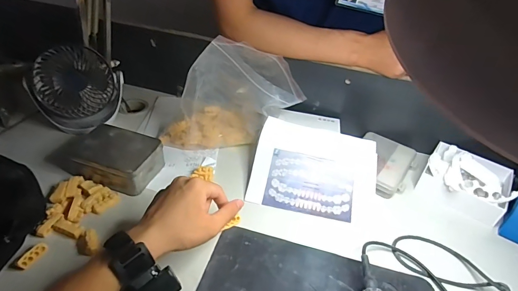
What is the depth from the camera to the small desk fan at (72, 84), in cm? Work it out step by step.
Edges: (38, 56), (111, 118)
True span across the view ≈ 17.9 cm
Apparent span = √((111 − 38)² + (118 − 56)²) = 96 px
Focal length ≈ 330 px
Distance = focal length × true span / apparent span = 330 × 17.9 / 96 = 61.5 cm
